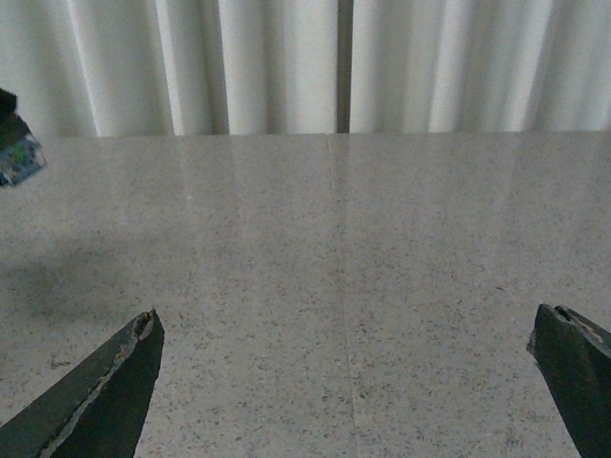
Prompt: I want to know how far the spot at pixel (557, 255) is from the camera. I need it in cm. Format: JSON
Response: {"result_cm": 40.8}

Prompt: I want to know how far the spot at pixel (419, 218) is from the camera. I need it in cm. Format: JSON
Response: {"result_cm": 46.2}

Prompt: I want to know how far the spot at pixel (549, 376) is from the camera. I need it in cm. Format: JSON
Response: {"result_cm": 9.7}

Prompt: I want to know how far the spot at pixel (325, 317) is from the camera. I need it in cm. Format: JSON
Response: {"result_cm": 33.7}

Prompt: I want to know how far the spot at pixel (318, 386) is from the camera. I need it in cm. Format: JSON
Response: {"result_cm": 28.4}

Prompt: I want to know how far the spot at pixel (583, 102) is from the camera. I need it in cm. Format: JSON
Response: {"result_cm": 68.1}

